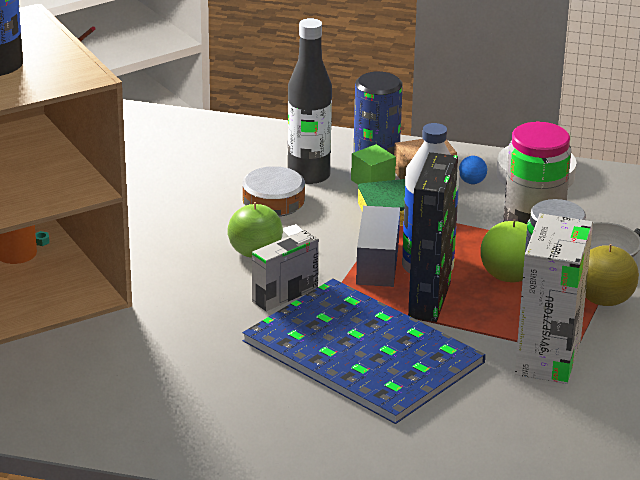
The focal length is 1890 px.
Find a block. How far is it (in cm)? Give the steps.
Location: (378, 246)
Edges: (357, 245), (397, 247)
Span in the image = √((397 − 357)² + (247 − 245)²) = 40 px
Real span ≈ 5.0 cm
Distance from the camera = focal length × real span / span in the image = 1890 × 5.0 / 40 = 236.2 cm
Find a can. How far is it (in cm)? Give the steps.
Location: (377, 111)
Edges: (376, 143), (379, 72)
Span in the image = √((379 − 376)² + (143 − 72)²) = 71 px
Real span ≈ 9.9 cm
Distance from the camera = focal length × real span / span in the image = 1890 × 9.9 / 71 = 263.5 cm
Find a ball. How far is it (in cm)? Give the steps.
Location: (473, 169)
Edges: (473, 156), (473, 183)
Span in the image = 183 − 156 = 27 px
Real span ≈ 3.7 cm
Distance from the camera = focal length × real span / span in the image = 1890 × 3.7 / 27 = 259.0 cm
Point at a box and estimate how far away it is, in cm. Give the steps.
Location: (285, 270)
Edges: (252, 284), (318, 256)
Span in the image = √((318 − 252)² + (284 − 256)²) = 72 px
Real span ≈ 9.2 cm
Distance from the camera = focal length × real span / span in the image = 1890 × 9.2 / 72 = 241.5 cm
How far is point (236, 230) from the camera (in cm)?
243.2
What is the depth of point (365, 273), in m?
2.40
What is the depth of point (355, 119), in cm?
265.4
